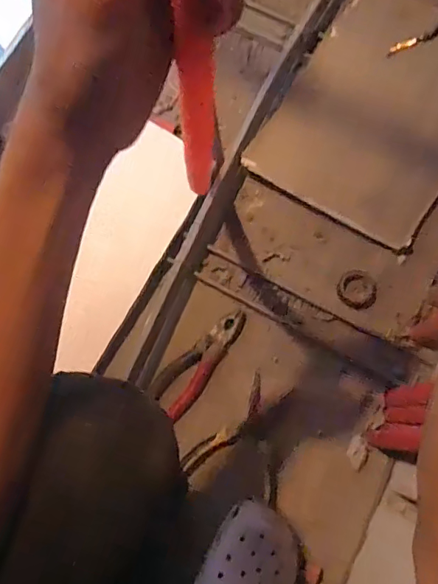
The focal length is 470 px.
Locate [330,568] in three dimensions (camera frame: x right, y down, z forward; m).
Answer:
(0.138, 0.342, 0.577)

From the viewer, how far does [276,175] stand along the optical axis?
705mm

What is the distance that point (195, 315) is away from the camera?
0.67 m

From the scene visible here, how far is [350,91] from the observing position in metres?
0.70

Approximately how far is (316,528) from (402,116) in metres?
0.58

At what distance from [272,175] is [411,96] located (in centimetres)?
22.9

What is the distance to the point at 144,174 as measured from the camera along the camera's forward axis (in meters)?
0.61

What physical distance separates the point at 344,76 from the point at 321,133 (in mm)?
92

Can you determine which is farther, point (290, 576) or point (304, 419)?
point (304, 419)

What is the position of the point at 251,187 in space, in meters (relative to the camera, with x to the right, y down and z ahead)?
(0.049, -0.160, 0.716)

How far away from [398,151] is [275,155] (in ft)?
0.59

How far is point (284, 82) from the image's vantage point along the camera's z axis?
2.398 ft

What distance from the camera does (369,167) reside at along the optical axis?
27.22 inches

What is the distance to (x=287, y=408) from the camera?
63.1 centimetres

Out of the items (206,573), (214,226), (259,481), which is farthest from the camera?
(214,226)

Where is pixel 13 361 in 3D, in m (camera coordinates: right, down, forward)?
(-0.102, 0.035, 0.233)

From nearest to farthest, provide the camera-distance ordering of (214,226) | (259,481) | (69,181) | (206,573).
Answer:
(69,181) < (206,573) < (259,481) < (214,226)

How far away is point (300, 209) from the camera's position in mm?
710

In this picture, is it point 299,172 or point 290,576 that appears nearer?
point 290,576

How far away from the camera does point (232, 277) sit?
0.68m

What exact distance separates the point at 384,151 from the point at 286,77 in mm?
193

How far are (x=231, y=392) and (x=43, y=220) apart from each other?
1.523 ft
